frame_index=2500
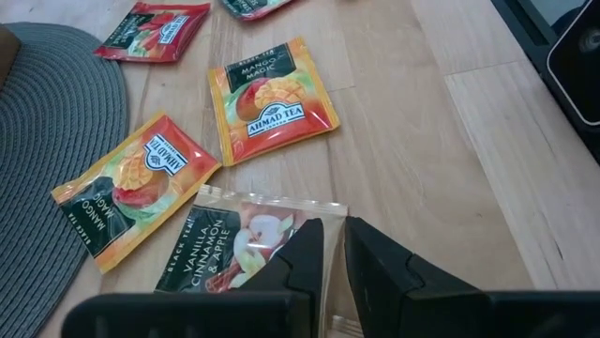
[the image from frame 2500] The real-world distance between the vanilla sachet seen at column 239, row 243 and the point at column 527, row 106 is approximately 14.8 centimetres.
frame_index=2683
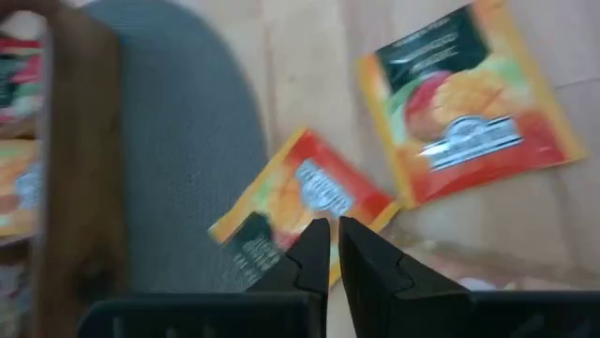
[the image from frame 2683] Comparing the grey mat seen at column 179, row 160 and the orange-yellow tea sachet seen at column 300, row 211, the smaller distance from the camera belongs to the orange-yellow tea sachet.
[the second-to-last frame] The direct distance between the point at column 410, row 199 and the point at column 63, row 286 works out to 16.8 centimetres.
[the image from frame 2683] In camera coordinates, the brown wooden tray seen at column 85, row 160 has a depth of 19.5 centimetres.
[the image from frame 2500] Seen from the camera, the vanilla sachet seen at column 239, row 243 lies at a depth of 13.6 centimetres.
